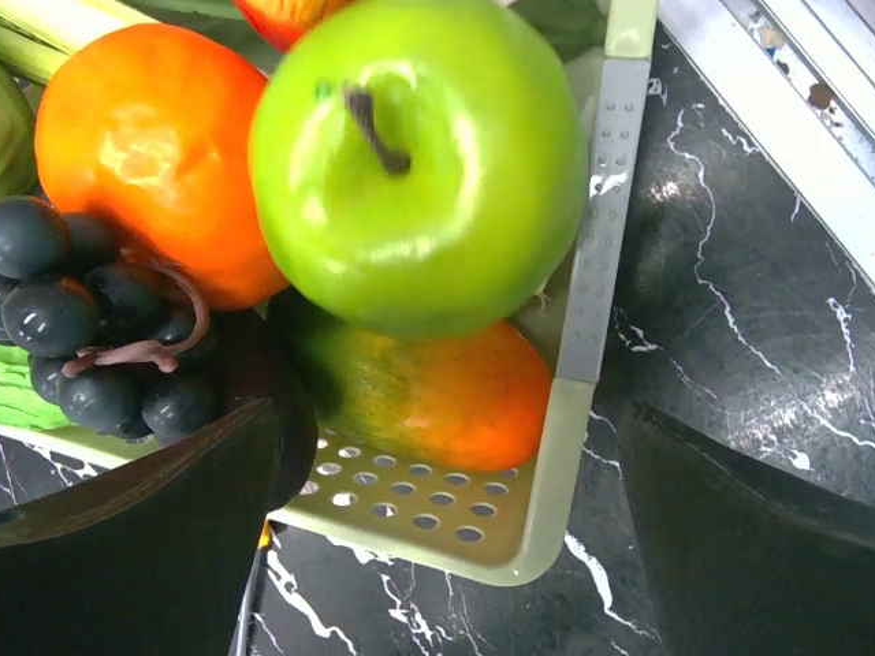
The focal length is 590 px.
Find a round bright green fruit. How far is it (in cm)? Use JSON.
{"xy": [419, 249], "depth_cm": 12.9}
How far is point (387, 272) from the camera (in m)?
0.132
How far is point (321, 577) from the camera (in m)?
0.293
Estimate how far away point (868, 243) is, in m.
0.200
